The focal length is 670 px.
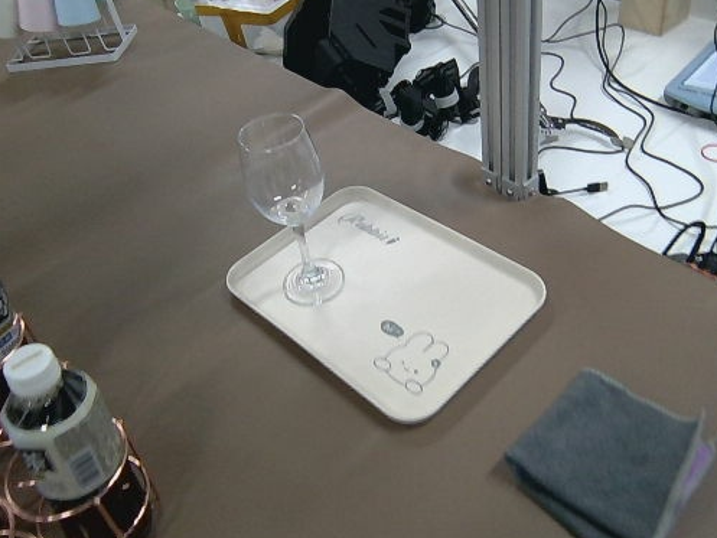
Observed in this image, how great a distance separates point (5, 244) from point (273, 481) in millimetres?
550

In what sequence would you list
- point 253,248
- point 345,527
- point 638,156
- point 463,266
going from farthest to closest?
point 638,156
point 253,248
point 463,266
point 345,527

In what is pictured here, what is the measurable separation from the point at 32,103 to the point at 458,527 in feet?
3.461

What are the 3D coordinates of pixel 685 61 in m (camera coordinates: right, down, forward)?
(0.574, -0.364, 1.150)

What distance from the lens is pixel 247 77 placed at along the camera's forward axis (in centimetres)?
112.9

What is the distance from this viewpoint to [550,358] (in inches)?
24.56

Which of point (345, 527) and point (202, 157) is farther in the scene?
point (202, 157)

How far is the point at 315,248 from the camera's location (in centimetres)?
78.5

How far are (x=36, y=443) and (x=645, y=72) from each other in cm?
109.7

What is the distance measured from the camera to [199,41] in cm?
126.9

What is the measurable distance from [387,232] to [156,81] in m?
0.618

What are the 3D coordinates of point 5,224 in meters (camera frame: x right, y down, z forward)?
(-0.488, -0.062, 0.928)

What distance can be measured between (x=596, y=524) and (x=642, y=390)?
5.42 inches

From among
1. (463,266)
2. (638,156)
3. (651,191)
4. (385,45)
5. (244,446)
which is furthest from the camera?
(385,45)

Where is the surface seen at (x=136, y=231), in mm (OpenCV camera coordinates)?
(-288, -49, 869)

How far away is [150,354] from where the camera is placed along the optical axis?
710 millimetres

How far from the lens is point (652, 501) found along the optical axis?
0.505 m

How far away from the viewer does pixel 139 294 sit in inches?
30.65

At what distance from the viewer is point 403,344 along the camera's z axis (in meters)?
0.663

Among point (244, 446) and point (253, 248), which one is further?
point (253, 248)

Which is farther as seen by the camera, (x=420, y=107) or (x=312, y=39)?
(x=312, y=39)

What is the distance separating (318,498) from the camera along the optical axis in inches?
22.15

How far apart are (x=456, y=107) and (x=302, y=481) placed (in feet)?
2.250
